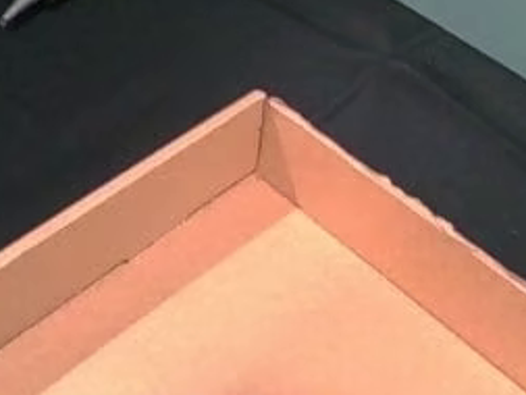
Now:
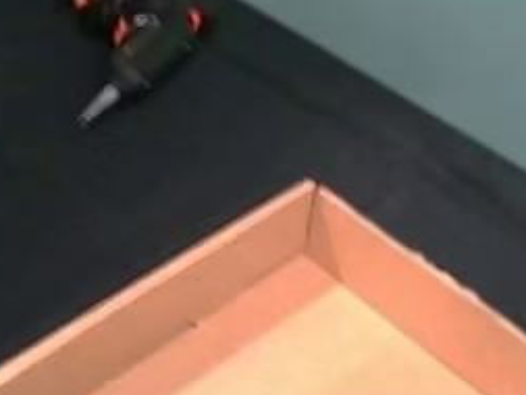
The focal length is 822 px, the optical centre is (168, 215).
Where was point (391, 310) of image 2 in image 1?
[354, 239]
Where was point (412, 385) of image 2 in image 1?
[377, 326]
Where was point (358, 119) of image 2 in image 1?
[320, 14]
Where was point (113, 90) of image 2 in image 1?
out of view
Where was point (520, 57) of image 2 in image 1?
out of view
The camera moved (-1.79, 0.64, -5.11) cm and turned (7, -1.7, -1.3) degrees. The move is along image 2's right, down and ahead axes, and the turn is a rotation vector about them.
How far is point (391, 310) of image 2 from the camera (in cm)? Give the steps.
Match in image 1: (354, 239)
Lens distortion: small
Corrected for the turn = (354, 239) rotated by (-7, 1.7, 1.3) degrees = (380, 346)
Shift in y = 346 - 310 = 36 px
Pixels from centre = 346 - 215 = 131 px
Depth = (focal length * move down - pixels from centre * move ahead) / shift = (822 * 0.64 - 131 * (-5.11)) / 36 = (526.08 - (-669.41)) / 36 = 1195.49 / 36 = 33.2 cm
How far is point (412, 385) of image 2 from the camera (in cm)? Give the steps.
Match in image 1: (377, 326)
Lens distortion: small
Corrected for the turn = (377, 326) rotated by (-7, 1.7, 1.3) degrees = (405, 437)
Shift in y = 437 - 385 = 52 px
Pixels from centre = 437 - 215 = 222 px
Depth = (focal length * move down - pixels from centre * move ahead) / shift = (822 * 0.64 - 222 * (-5.11)) / 52 = (526.08 - (-1134.42)) / 52 = 1660.5 / 52 = 31.9 cm
